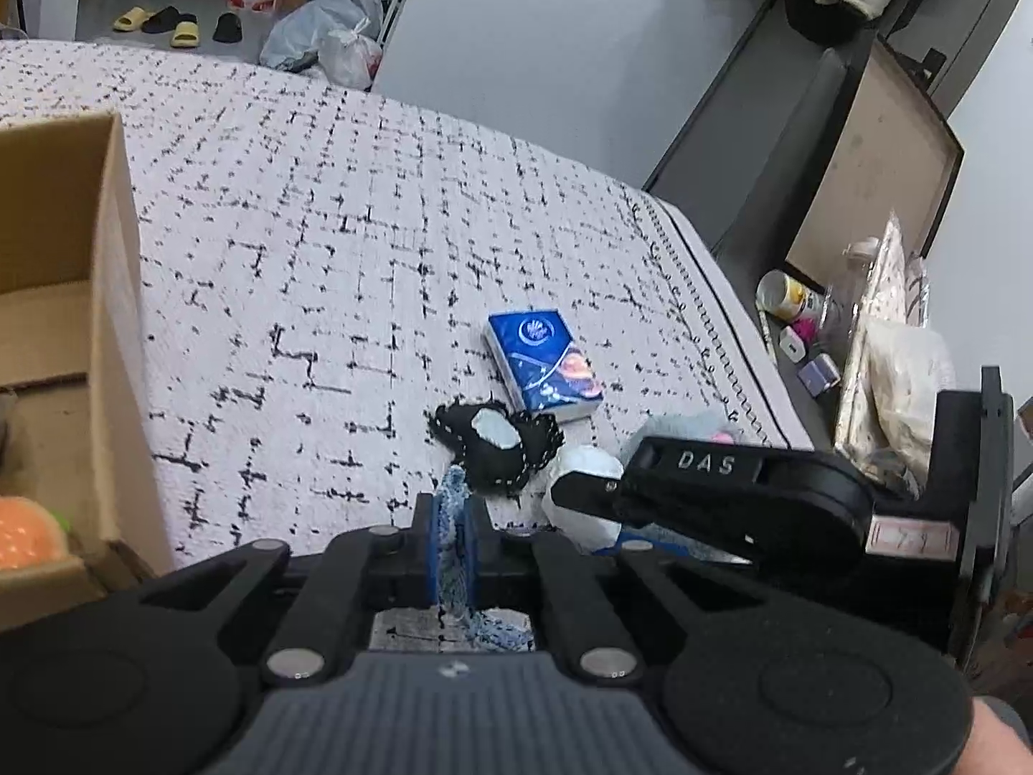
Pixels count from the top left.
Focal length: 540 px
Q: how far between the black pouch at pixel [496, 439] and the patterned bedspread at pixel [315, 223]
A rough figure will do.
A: About 20 cm.
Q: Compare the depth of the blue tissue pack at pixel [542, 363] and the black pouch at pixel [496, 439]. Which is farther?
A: The blue tissue pack.
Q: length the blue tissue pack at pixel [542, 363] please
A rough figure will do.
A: About 8 cm.
